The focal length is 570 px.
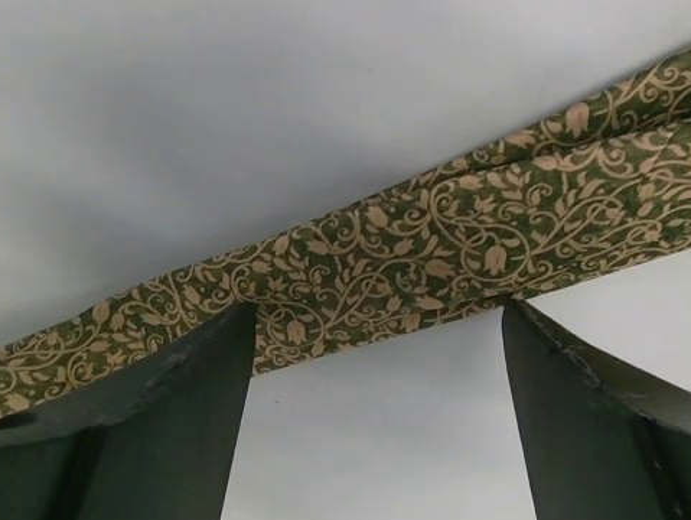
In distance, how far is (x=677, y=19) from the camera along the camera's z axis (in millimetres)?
116

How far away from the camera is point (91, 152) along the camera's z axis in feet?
0.51

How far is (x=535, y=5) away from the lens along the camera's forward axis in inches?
4.74

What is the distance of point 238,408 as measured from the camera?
134 millimetres

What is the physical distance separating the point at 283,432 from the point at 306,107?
106 mm

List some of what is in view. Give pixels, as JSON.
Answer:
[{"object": "tie", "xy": [495, 220]}]

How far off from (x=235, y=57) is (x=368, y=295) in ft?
0.23

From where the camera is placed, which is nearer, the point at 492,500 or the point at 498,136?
the point at 498,136

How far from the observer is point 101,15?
140 millimetres

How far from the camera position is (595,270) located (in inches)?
5.32

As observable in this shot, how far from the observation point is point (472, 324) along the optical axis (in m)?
0.16

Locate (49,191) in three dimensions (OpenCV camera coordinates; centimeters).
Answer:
(-8.4, -2.0, 16.3)

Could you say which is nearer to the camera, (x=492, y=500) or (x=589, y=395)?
(x=589, y=395)

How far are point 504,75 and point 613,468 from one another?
8.9cm

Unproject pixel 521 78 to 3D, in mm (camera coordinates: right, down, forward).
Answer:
(41, -43, 128)

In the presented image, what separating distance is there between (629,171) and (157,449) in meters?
0.11

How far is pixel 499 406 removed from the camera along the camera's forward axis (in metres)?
0.17

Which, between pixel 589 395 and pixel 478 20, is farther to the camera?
pixel 478 20
